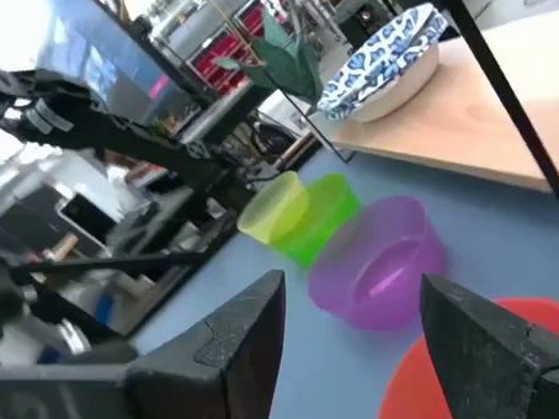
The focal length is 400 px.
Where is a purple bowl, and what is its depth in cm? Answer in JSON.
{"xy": [384, 248], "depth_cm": 37.1}
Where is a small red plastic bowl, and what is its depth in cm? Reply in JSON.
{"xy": [415, 417], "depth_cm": 20.3}
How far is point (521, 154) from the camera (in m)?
0.26
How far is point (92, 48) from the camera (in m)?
1.04
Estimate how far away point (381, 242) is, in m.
0.37
